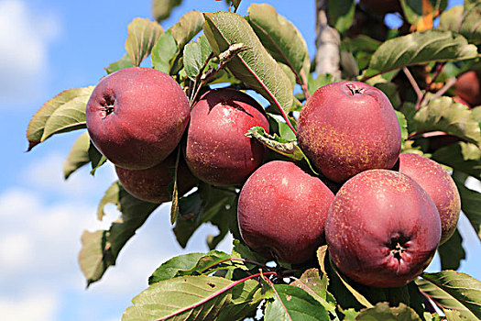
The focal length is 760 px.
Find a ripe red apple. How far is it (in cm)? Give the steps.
Position in the image: (382, 228)
Edges: (376, 170), (388, 286)
Apparent span = sqrt((388 - 376)**2 + (286 - 170)**2) = 117 px
Real span ~ 7.0 cm
Distance = focal length * real span / apparent span = 760 * 7.0 / 117 = 45.5 cm
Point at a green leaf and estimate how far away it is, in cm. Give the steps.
Position in the image: (419, 50)
Edges: (371, 60), (473, 45)
Apparent span = sqrt((473 - 371)**2 + (60 - 45)**2) = 103 px
Real span ~ 8.6 cm
Distance = focal length * real span / apparent span = 760 * 8.6 / 103 = 63.5 cm
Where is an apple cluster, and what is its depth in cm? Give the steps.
Position in the image: (284, 193)
Edges: (86, 108), (454, 226)
Apparent span = sqrt((454 - 86)**2 + (226 - 108)**2) = 386 px
Real span ~ 25.0 cm
Distance = focal length * real span / apparent span = 760 * 25.0 / 386 = 49.2 cm
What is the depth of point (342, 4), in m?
0.722
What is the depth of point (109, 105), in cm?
51.8
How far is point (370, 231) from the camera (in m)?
0.450
